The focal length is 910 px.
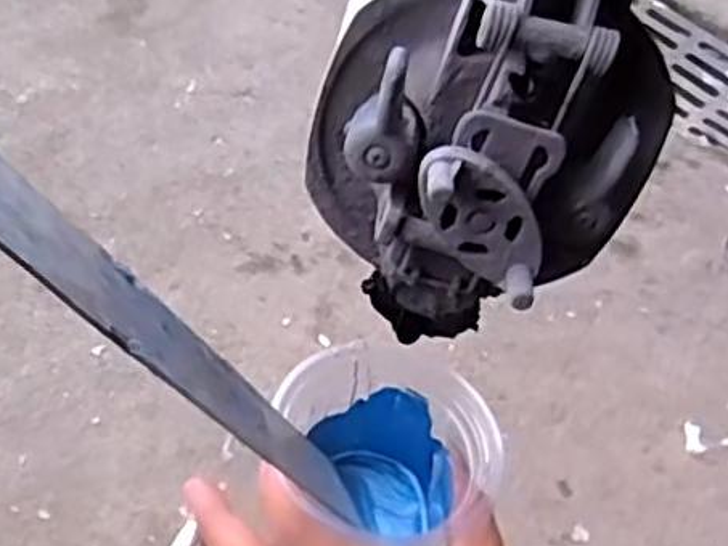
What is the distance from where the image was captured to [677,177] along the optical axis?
2.134 m

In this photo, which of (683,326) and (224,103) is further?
(224,103)

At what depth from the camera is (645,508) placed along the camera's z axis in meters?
1.513

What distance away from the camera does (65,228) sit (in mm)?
232

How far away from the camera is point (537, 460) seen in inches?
59.91

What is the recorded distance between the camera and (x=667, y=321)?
1.769 m

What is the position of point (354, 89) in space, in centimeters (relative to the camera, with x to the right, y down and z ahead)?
(-0.3, -5.8, 28.4)

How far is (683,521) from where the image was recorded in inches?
59.03

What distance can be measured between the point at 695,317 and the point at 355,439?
4.995 feet

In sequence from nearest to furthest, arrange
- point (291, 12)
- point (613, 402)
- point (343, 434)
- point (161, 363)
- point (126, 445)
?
point (161, 363)
point (343, 434)
point (126, 445)
point (613, 402)
point (291, 12)

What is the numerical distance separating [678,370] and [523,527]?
45.9cm

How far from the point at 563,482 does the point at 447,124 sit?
4.380ft

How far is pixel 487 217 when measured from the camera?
9.99 inches

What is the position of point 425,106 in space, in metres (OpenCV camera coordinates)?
(0.018, -0.050, 0.270)

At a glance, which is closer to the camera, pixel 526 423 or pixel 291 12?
pixel 526 423

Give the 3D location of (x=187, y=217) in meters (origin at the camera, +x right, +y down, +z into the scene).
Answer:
(-0.368, -0.115, 1.854)

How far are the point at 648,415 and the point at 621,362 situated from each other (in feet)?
0.338

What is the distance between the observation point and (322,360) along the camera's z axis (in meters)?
0.375

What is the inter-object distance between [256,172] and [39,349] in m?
0.631

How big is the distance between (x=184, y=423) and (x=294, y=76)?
1086 mm

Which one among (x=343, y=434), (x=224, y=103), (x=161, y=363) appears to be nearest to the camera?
(x=161, y=363)

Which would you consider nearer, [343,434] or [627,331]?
[343,434]

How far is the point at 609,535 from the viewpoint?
1.443 meters
